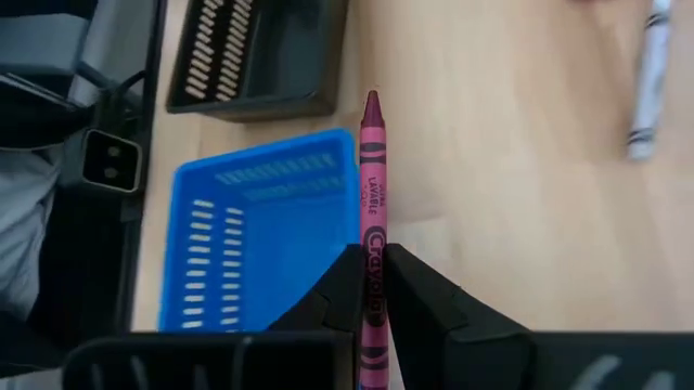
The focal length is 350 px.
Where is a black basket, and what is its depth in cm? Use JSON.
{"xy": [256, 72], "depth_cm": 27.4}
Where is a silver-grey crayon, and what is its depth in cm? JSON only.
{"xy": [654, 61], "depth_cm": 16.5}
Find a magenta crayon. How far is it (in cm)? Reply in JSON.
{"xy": [372, 137], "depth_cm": 10.1}
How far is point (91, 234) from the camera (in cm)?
31.0
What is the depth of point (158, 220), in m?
0.282
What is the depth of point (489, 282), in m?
0.176
